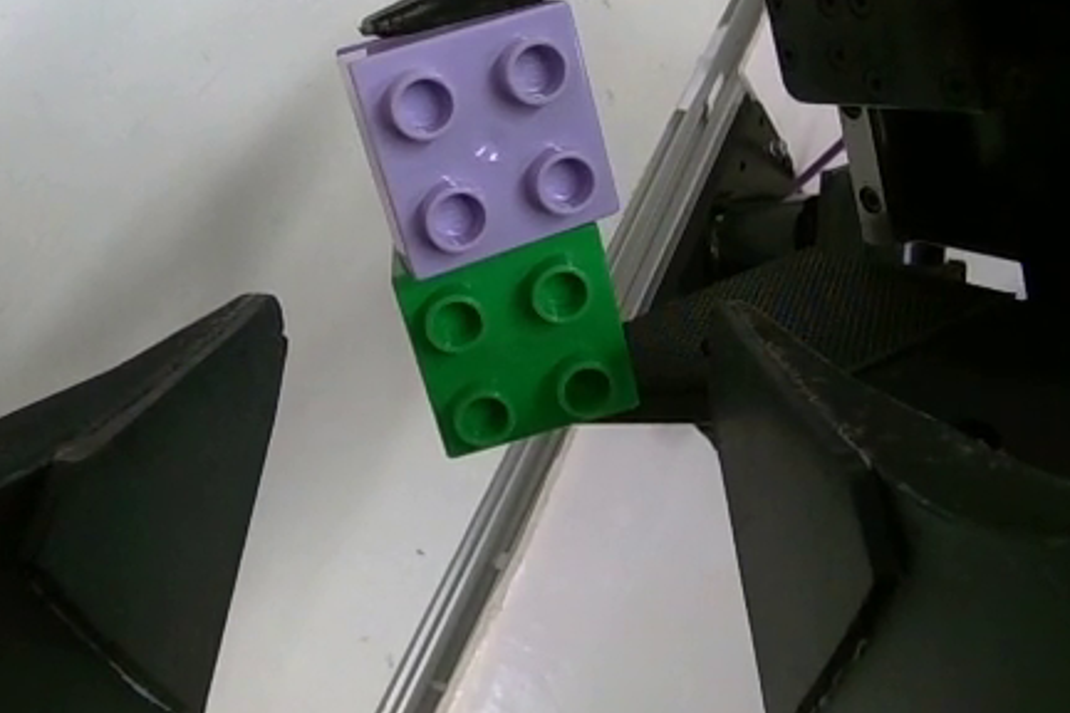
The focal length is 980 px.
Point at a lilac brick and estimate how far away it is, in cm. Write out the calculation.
Location: (476, 115)
Edges: (372, 166), (594, 103)
Apparent span = √((594 − 372)² + (166 − 103)²) = 231 px
Actual span ≈ 3.3 cm
Distance = focal length × actual span / apparent span = 980 × 3.3 / 231 = 14.0 cm
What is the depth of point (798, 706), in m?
0.100
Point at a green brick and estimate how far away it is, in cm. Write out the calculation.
Location: (513, 332)
Edges: (420, 361), (617, 312)
Apparent span = √((617 − 420)² + (361 − 312)²) = 203 px
Actual span ≈ 3.1 cm
Distance = focal length × actual span / apparent span = 980 × 3.1 / 203 = 15.0 cm
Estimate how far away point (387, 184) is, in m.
0.136
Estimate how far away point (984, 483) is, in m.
0.078
